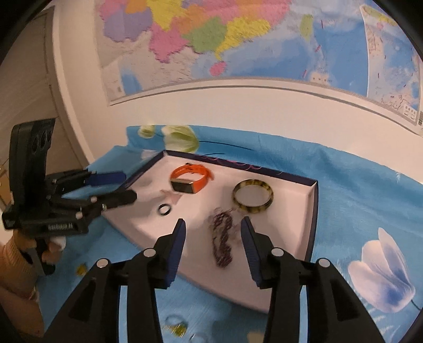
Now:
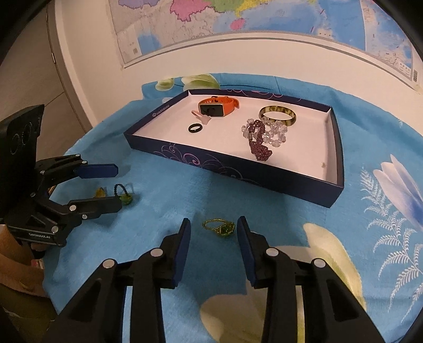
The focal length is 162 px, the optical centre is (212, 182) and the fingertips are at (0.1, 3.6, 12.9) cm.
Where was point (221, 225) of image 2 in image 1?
[176, 326]
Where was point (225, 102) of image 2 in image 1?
[198, 173]
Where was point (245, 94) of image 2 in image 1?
[221, 163]
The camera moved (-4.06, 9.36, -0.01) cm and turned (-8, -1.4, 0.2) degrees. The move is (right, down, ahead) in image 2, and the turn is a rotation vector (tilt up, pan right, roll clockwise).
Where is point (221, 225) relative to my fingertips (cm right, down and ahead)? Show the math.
Match in image 1: (176, 326)
Lens distortion: too large to triangulate
Depth ≈ 13.4 cm
Right of the camera = (x − centre x) × depth ÷ focal length = (221 − 212) × 13.4 ÷ 162 = 0.7 cm
Down from the camera = (y − centre y) × depth ÷ focal length = (225 − 182) × 13.4 ÷ 162 = 3.6 cm
From the fingertips = (right, down, depth) − fingertips = (0.7, 3.6, 13.4) − (0.1, 3.6, 12.9) = (0.6, 0.0, 0.5) cm
Between the fingers? yes
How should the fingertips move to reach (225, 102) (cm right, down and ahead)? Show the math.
Match in image 1: (198, 173)
Lens distortion: too large to triangulate
Depth ≈ 28.2 cm
Right of the camera ≈ 2.4 cm
Down from the camera ≈ -15.3 cm
From the fingertips = (right, down, depth) − fingertips = (2.4, -15.3, 28.2) − (0.1, 3.6, 12.9) = (2.3, -18.9, 15.3) cm
Between the fingers? no
